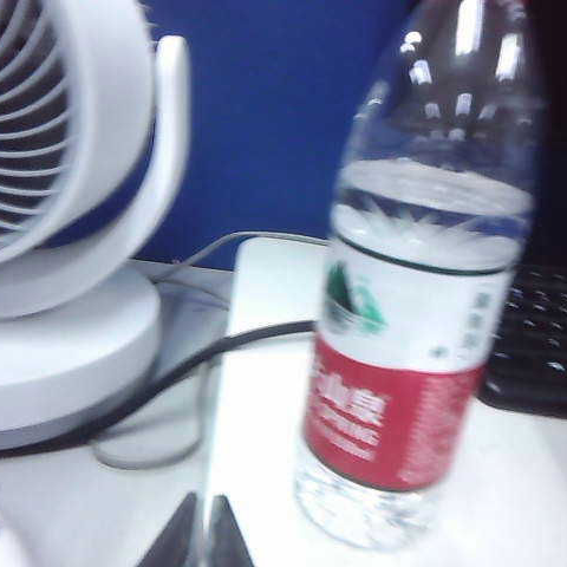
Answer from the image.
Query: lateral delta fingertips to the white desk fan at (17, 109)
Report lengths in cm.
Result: 10.8 cm to the left
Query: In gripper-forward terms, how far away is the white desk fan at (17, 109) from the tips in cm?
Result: 19.9 cm
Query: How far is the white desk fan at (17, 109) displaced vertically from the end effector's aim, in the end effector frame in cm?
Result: 2.8 cm up
